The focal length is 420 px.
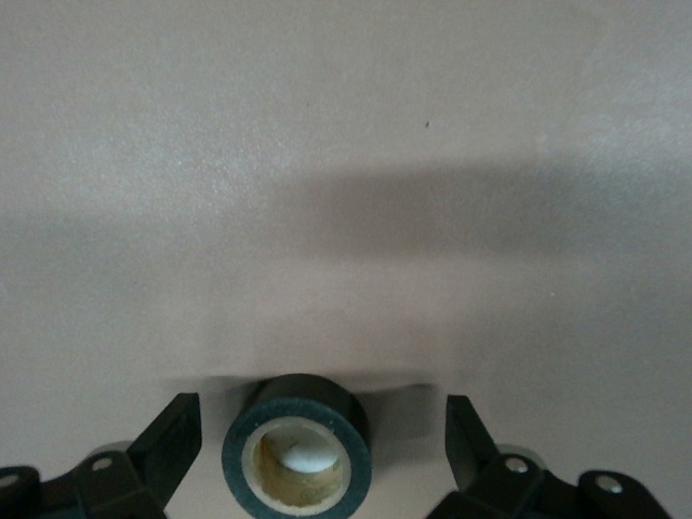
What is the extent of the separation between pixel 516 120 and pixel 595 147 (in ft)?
0.09

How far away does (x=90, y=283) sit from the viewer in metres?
0.15

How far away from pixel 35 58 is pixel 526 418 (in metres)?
0.21

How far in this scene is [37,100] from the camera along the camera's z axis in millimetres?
142

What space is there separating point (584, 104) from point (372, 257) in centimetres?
8.4

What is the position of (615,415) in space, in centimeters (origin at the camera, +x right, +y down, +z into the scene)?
(9.8, 5.6, 15.2)

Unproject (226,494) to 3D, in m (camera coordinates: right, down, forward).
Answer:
(-0.049, 0.092, 0.167)

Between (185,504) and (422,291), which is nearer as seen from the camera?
(422,291)

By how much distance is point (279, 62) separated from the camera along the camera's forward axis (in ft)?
0.45

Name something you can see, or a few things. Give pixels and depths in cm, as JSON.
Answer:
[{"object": "tan core", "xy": [297, 454], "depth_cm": 15.6}]

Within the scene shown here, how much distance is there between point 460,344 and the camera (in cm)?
15.0

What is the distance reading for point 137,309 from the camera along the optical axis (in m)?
0.15

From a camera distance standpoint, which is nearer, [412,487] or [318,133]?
[318,133]

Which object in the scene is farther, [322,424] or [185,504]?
[185,504]

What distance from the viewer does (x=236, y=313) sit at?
0.500 ft

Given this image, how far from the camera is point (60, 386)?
16.2cm

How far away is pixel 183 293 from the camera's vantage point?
0.499ft

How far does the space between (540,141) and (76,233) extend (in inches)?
6.46
